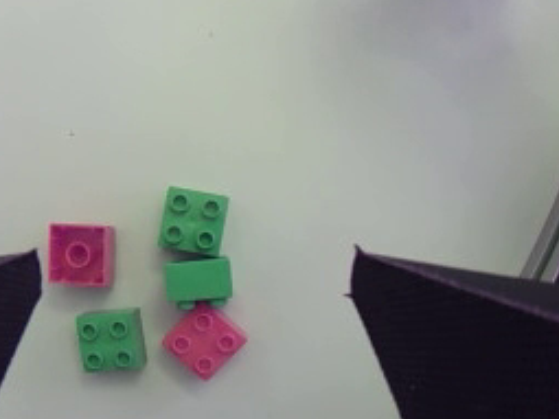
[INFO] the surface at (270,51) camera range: 28 cm
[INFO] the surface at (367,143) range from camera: 28 cm
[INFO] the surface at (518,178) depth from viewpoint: 29 cm
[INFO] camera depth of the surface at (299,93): 28 cm
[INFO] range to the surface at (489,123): 29 cm
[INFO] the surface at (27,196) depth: 26 cm
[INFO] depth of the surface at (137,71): 27 cm
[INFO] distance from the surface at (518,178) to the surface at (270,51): 17 cm
